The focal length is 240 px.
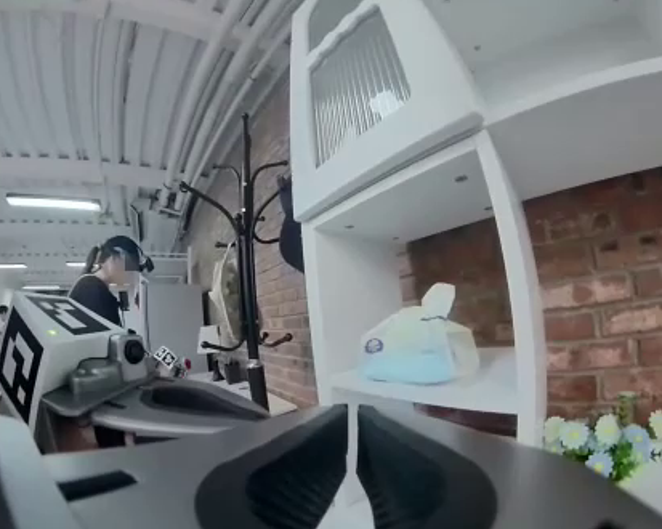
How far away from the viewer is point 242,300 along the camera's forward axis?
69.9cm

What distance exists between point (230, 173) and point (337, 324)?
1.89 meters

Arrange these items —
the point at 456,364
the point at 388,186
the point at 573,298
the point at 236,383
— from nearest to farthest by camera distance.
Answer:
the point at 456,364 → the point at 388,186 → the point at 573,298 → the point at 236,383

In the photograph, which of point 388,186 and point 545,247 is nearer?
point 388,186

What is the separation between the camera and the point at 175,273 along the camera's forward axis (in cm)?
276.7

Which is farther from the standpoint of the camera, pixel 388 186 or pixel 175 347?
pixel 175 347

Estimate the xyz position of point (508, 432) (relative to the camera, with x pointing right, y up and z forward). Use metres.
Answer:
(0.364, -0.342, 0.353)

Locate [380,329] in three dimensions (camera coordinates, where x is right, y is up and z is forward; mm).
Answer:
(63, -83, 297)

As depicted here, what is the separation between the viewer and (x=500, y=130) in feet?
0.62

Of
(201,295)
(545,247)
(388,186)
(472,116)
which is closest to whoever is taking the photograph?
(472,116)

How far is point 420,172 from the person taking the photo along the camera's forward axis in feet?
0.80

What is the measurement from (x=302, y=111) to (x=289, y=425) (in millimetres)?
474

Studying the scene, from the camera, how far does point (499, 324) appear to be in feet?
1.35

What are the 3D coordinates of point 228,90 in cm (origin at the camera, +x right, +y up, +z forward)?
(-68.1, 114.3, 137.2)

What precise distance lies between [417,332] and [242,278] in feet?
1.91

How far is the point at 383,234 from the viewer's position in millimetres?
448

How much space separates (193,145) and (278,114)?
112.3cm

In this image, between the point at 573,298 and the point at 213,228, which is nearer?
the point at 573,298

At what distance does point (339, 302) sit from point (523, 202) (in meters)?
0.41

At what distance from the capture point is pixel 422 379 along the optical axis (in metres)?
0.23

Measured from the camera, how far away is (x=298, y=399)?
3.140 ft

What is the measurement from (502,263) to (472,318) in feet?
0.43

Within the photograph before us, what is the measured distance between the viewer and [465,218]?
0.38 metres
